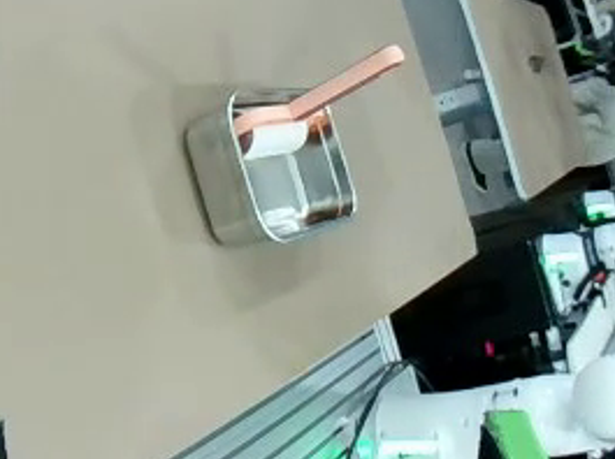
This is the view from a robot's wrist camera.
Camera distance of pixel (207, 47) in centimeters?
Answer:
About 74.7 cm
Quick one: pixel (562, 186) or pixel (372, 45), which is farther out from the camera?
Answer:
Pixel (562, 186)
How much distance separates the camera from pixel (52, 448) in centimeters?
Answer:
About 48.3 cm
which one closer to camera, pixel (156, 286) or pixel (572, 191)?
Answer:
Pixel (156, 286)
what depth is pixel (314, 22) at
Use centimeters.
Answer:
About 95.6 cm
